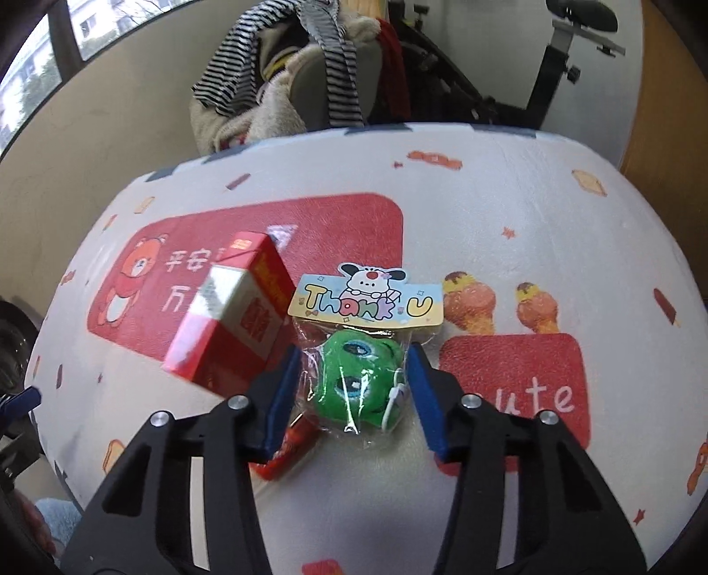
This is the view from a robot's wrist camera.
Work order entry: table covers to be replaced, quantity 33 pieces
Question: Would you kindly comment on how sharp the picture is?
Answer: The image is a little soft, but the main objects are clear enough to make out.

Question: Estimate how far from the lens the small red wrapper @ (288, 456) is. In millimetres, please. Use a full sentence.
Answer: The estimated depth of the small red wrapper @ (288, 456) from the camera is 116 mm.

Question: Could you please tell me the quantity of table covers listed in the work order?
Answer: The work order lists 33 pieces.

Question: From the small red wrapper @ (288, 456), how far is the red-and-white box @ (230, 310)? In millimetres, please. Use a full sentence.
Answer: The segment joining the small red wrapper @ (288, 456) and the red-and-white box @ (230, 310) has a length of 80 mm.

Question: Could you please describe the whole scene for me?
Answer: A gripper with two blue-tipped fingers reaches toward a green item in a clear bag on a table with a colourful printed cover. A red-and-white box and a small red item lie beside it. Behind the table are a chair draped with clothes, including something striped, and what looks like an exercise bike.

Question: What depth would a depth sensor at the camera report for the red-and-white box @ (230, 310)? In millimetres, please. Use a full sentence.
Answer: The camera sees the red-and-white box @ (230, 310) at a depth of 122 mm.

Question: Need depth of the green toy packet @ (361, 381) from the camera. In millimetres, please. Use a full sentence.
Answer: The depth of the green toy packet @ (361, 381) is 109 mm.

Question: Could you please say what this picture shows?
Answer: It shows a robotic gripper positioned around a small packaged green item on a decorated table.

